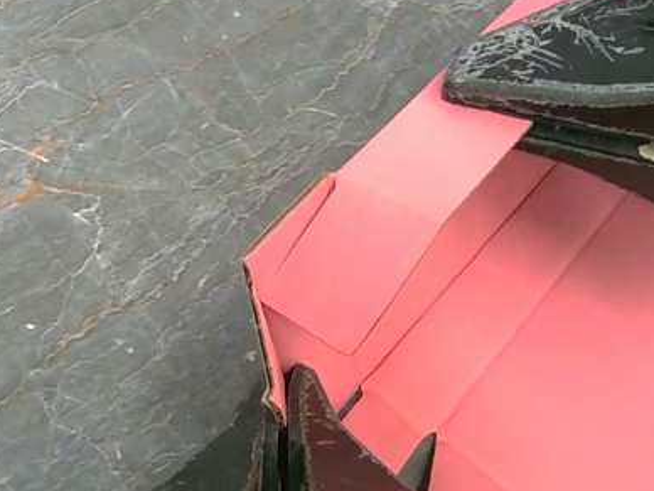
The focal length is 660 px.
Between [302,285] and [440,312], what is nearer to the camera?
[302,285]

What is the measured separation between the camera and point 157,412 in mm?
174

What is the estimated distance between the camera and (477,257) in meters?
0.206

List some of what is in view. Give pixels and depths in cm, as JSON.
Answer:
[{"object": "paper box", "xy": [590, 387], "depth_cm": 19.0}]

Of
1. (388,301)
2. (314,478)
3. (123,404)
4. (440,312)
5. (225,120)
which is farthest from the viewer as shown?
(225,120)

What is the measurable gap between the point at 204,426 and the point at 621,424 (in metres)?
0.116

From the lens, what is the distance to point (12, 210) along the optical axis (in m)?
0.199

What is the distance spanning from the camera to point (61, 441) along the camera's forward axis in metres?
0.167

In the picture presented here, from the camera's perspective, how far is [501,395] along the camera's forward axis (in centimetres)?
18.6

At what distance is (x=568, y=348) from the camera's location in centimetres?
19.5

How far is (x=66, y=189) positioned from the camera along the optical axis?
205mm

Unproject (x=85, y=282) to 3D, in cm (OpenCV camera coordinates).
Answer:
(-7.1, 1.1, 19.0)

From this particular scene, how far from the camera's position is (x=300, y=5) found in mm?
258

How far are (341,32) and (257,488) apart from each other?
0.203 m

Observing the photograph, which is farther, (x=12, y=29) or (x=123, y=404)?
(x=12, y=29)

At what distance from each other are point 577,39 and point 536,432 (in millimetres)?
104

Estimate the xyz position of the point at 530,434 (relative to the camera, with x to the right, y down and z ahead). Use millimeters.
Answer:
(56, 52, 182)

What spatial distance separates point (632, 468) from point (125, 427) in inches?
5.47
